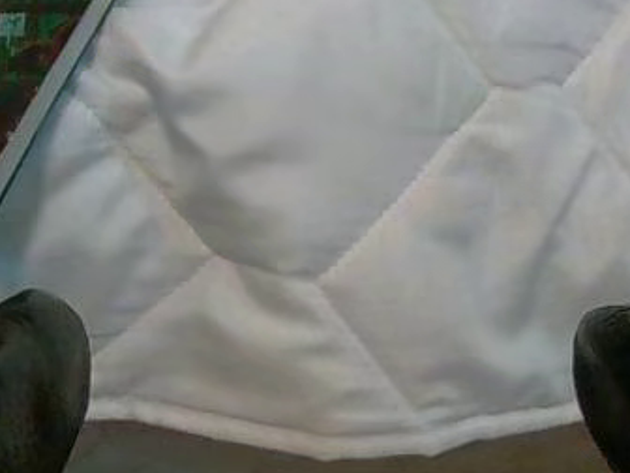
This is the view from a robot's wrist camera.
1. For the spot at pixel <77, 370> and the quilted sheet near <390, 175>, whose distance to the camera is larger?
the quilted sheet near <390, 175>
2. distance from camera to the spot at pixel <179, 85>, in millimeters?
227 millimeters
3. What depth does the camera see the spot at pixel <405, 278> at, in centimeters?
24.2 centimeters
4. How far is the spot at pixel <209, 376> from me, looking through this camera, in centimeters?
24.7 centimeters
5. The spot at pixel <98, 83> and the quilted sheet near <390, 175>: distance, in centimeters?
9.2 centimeters
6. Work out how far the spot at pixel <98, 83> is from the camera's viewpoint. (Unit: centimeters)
22.5 centimeters
